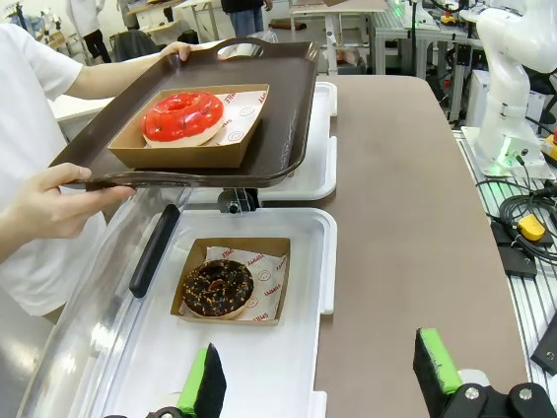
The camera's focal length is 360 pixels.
**Question:** To guide a person at the camera from the chocolate donut at column 219, row 288 to the yellow plug at column 529, row 226, do I say go left or right? Answer in JSON.
**Answer:** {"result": "right"}

**Question:** Using screen coordinates where y increases downward, is the dy needed to move a cursor from the red-glazed donut at column 185, row 118 to the yellow plug at column 529, row 226 negative or positive? Answer in JSON.
**Answer:** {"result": "positive"}

**Question:** Starting from the middle of the photo, should the arm slide right or left to avoid the yellow plug at column 529, row 226? Answer in JSON.
**Answer:** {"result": "left"}

**Question:** If objects in the photo were listed from top to bottom, which of the red-glazed donut at column 185, row 118 or the chocolate donut at column 219, row 288 would come earlier? Answer in JSON.
**Answer:** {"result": "the red-glazed donut"}

